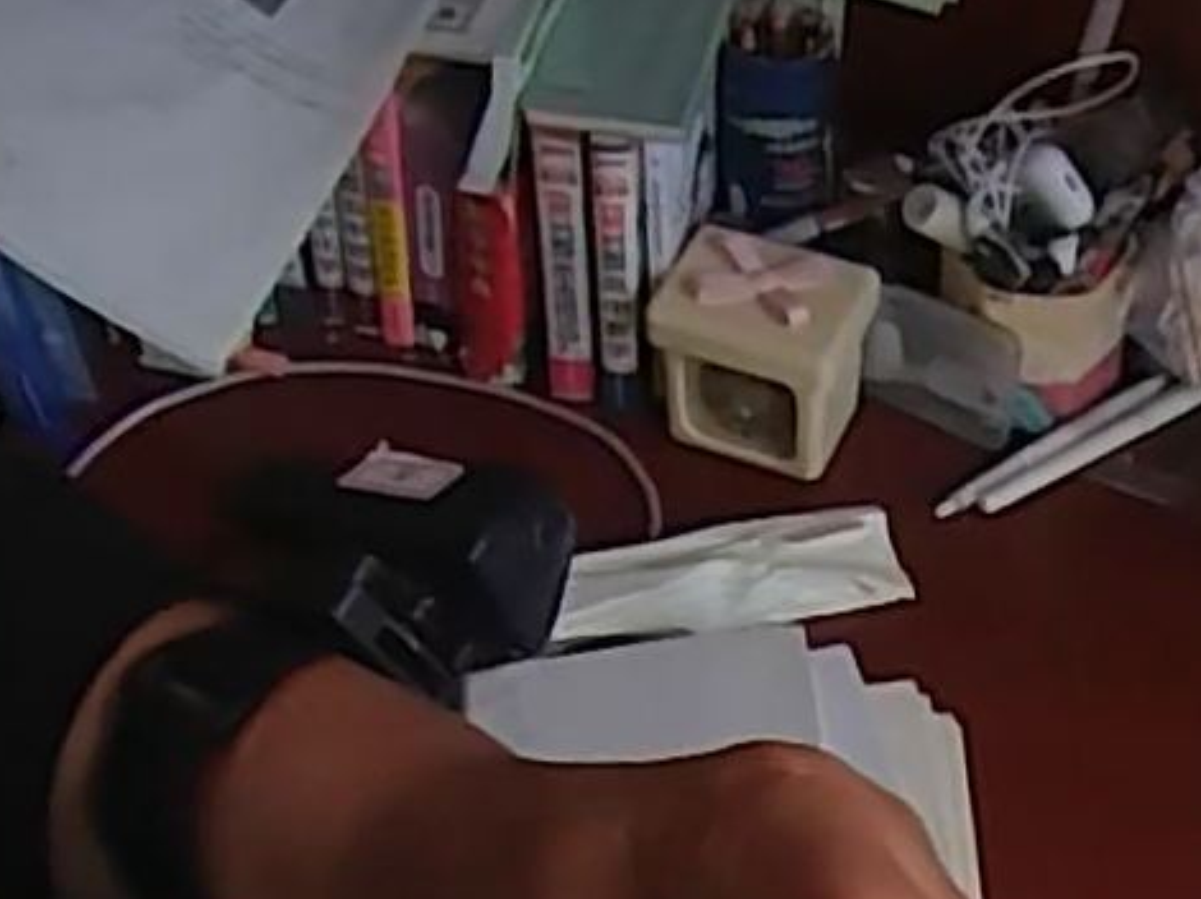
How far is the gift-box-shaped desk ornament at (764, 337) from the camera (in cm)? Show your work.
Edge pixels: (646, 317), (862, 379)
Actual size ~ 10.6 cm
Size in pixels = sqrt((862 - 646)**2 + (379 - 317)**2) = 225 px
Focal length ~ 1770 px
Depth = focal length * actual size / size in pixels = 1770 * 10.6 / 225 = 83.4 cm
